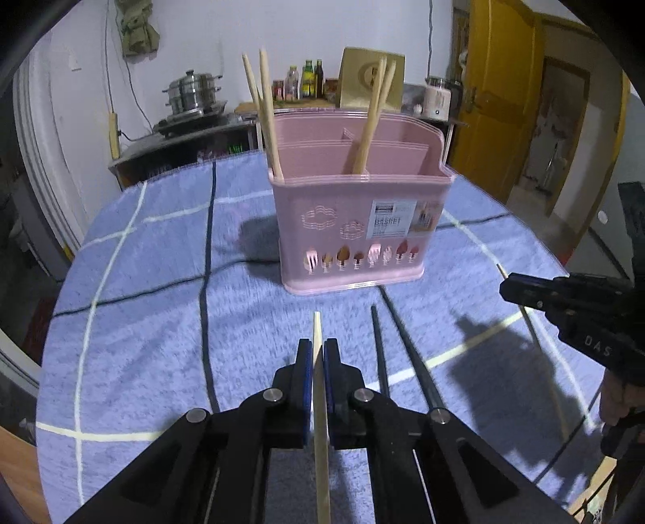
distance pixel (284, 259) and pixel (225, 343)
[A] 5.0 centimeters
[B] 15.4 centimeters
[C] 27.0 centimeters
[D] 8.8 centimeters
D
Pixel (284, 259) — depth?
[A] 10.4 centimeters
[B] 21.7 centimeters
B
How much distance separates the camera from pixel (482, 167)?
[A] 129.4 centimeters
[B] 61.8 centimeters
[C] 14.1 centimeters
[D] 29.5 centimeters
A
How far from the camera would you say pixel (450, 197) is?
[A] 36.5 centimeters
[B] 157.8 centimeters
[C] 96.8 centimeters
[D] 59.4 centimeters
A
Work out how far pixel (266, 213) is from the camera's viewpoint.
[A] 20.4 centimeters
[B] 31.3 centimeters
B
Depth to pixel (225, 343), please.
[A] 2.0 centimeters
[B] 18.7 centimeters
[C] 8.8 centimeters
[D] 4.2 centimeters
B
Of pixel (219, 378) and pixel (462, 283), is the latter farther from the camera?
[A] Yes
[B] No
A
